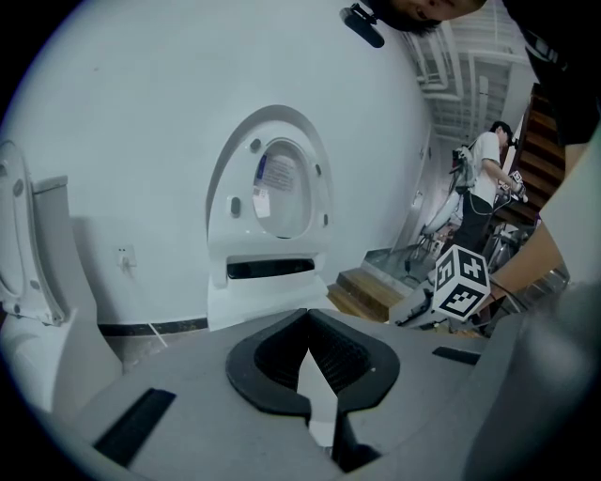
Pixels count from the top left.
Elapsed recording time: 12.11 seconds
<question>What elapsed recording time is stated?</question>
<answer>12.11 seconds</answer>
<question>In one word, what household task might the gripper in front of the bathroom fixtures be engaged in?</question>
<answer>Cleaning</answer>
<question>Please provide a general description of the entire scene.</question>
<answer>A wide-angle camera looks past a grey device with black jaws toward white bathroom fixtures set against a plain white wall. On the right, a person in a white top stands near some stairs, and a cube with black-and-white patterns is visible closer to the camera. Part of another person's face appears at the upper edge.</answer>
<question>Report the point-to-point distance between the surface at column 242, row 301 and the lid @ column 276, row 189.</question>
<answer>approx. 0.356m</answer>
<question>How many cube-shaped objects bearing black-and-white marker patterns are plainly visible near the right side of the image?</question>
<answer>There is one such cube.</answer>
